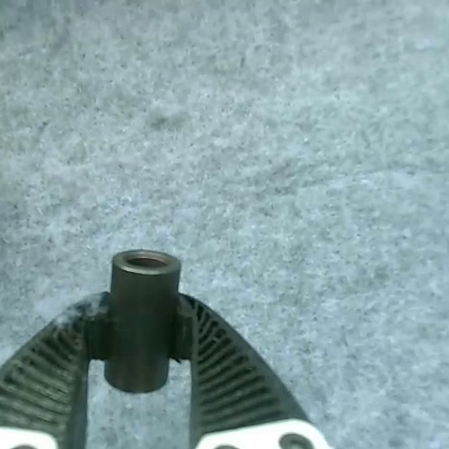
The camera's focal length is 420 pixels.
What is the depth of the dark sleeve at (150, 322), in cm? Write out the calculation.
Actual size ~ 1.9 cm
Opposite edges: (110, 317), (177, 326)
Size in the image = sqrt((177 - 110)**2 + (326 - 317)**2) = 68 px
Depth = focal length * actual size / size in the image = 420 * 1.9 / 68 = 11.7 cm
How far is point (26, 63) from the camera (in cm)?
19.6
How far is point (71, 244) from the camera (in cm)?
17.1
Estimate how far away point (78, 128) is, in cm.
18.4
